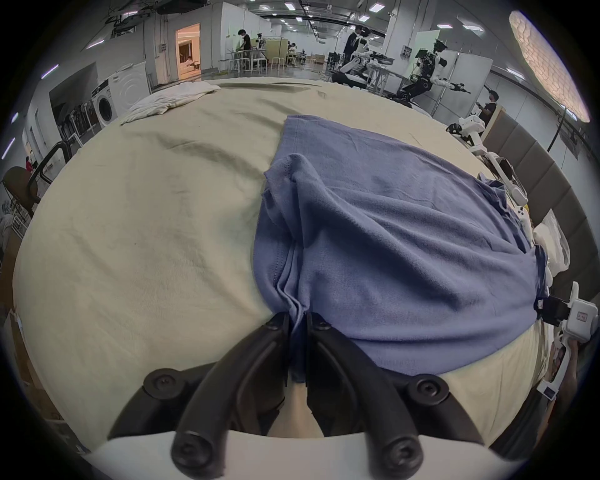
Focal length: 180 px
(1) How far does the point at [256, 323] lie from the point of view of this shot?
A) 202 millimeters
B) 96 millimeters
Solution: B
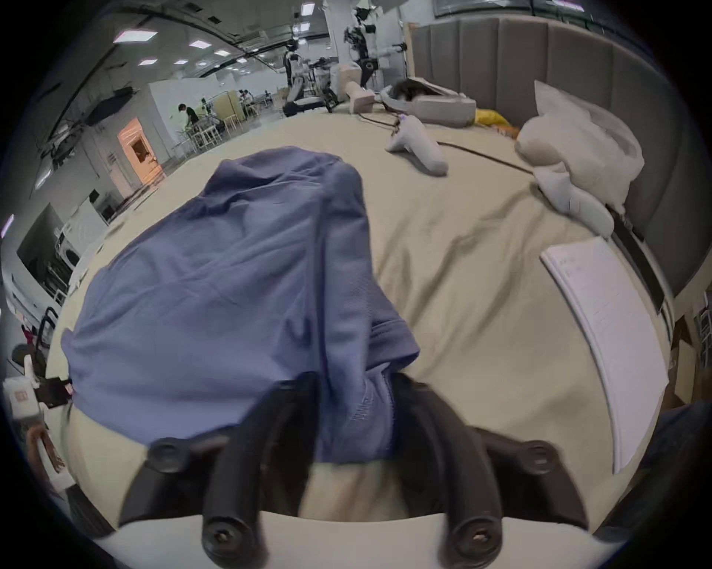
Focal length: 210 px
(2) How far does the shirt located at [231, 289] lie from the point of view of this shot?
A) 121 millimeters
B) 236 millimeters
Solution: A
